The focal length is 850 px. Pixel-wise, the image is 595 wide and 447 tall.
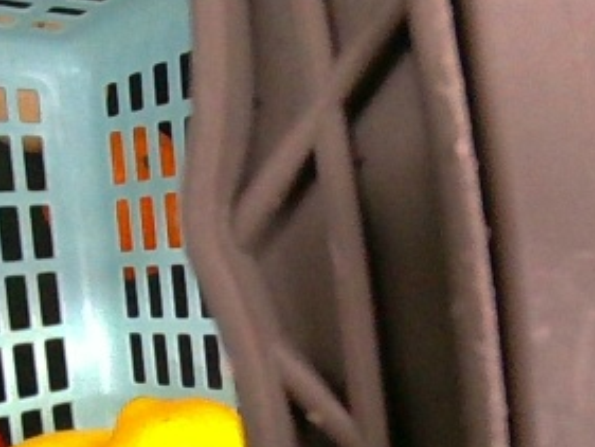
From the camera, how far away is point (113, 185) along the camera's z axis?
0.360 meters

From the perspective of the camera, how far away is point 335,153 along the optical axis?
78 mm

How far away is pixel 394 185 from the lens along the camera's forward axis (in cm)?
7.7

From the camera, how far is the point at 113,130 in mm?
356

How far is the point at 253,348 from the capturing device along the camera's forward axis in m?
0.078

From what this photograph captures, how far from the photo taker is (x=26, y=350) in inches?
13.52

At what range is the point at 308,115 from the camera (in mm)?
80

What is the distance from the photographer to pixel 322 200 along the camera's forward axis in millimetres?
79

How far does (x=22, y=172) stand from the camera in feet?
1.127
